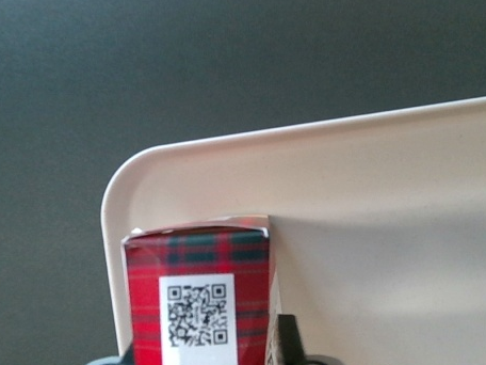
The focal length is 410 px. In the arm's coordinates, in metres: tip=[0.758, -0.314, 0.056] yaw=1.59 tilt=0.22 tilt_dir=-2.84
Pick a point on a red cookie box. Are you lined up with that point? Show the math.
Red cookie box: at (199, 336)
Going straight down, the gripper lands at: (216, 330)
Offset right in the image ≈ 0.004 m
Offset up in the image ≈ 0.015 m
Image right, in the arm's axes = (cos(yaw), sin(yaw)) = (cos(1.59), sin(1.59)) = (-0.019, 1.000)
Image up, in the arm's axes = (-sin(yaw), cos(yaw)) = (-1.000, -0.019)
Move = offset right × image right + offset up × image up = 0.004 × (-0.019, 1.000) + 0.015 × (-1.000, -0.019) = (-0.015, 0.004) m
Target = tip + move = (0.758, -0.314) + (-0.015, 0.004) = (0.743, -0.310) m
Distance to move = √((-0.015)² + 0.004²) = 0.016 m
Lined up (within 0.02 m)? 0.016 < 0.02, so yes
